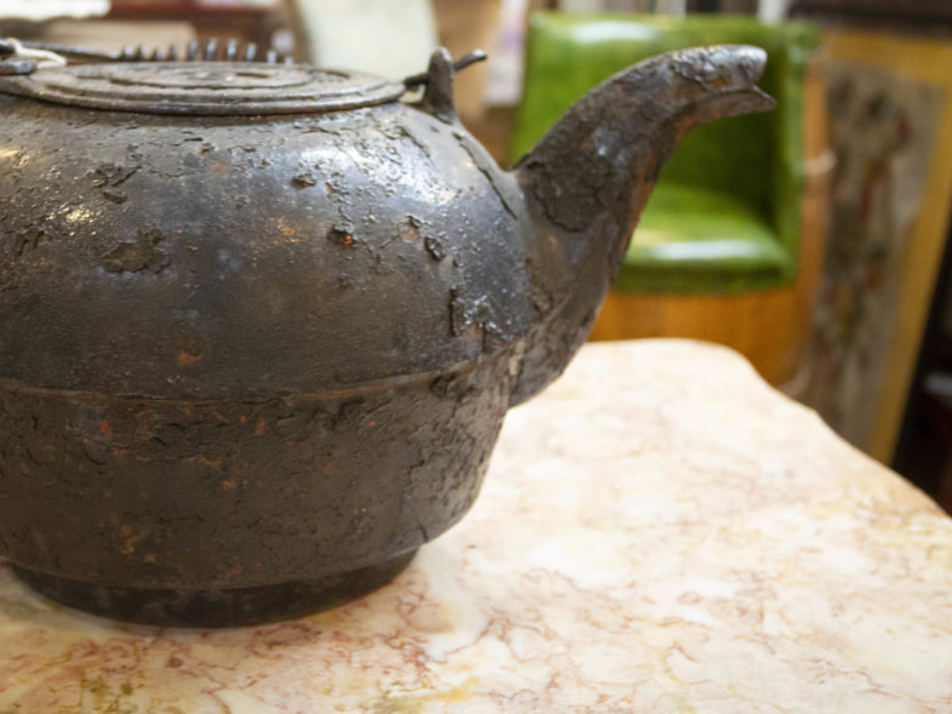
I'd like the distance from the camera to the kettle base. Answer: Close to 0.594 metres.
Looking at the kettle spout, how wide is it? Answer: Just about 0.043 metres.
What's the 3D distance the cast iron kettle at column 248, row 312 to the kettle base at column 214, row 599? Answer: They're about 0.114 metres apart.
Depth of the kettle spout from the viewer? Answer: About 0.619 metres.
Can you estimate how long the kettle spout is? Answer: Roughly 0.141 metres at its longest.
